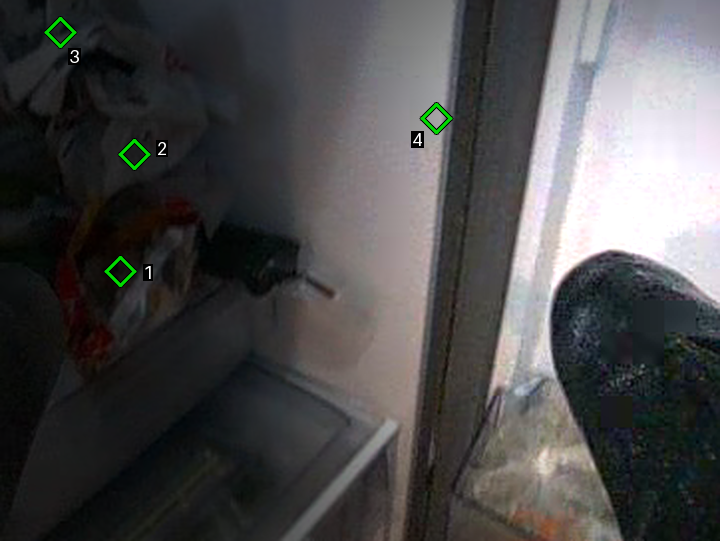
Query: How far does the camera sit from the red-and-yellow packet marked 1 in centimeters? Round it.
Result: It's roughly 50 centimetres from the lens.
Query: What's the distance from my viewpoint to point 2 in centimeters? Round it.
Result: Its depth is about 50 centimetres.
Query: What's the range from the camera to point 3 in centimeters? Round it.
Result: 49 centimetres, roughly.
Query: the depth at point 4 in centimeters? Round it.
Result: Somewhere near 48 centimetres.
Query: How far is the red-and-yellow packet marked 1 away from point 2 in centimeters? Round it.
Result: ~8 centimetres
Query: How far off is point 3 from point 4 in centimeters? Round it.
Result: That's roughly 24 centimetres.
